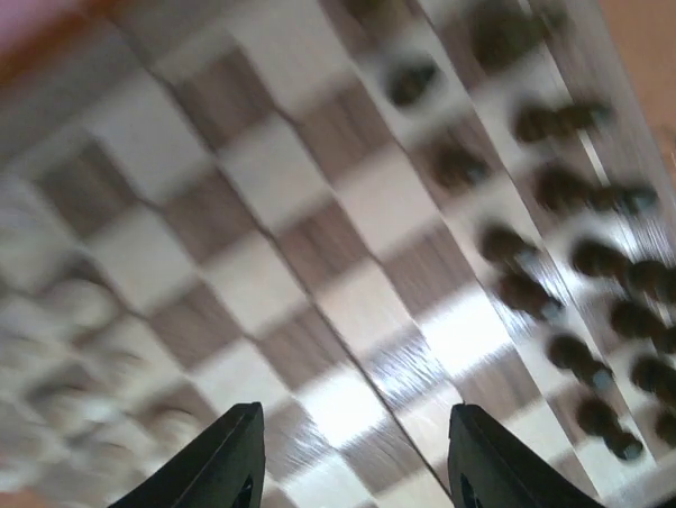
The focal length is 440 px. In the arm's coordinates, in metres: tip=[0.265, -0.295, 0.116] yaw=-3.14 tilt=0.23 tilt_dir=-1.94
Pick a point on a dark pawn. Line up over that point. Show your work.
Dark pawn: pixel (597, 418)
Going straight down, the gripper lands at: (340, 317)
Gap right in the image ≈ 0.109 m
Gap up in the image ≈ -0.046 m
Image right, in the arm's axes = (cos(yaw), sin(yaw)) = (cos(-3.14), sin(-3.14)) = (-1.000, -0.002)
Image up, in the arm's axes = (-sin(yaw), cos(yaw)) = (0.002, -1.000)
Move = gap right × image right + gap up × image up = 0.109 × (-1.000, -0.002) + (-0.046) × (0.002, -1.000) = (-0.109, 0.046) m
Goal = tip + move = (0.265, -0.295) + (-0.109, 0.046) = (0.156, -0.249) m
Distance to move = √((-0.109)² + 0.046²) = 0.118 m
Lined up before the move (within 0.02 m)? 0.118 ≥ 0.02, so no
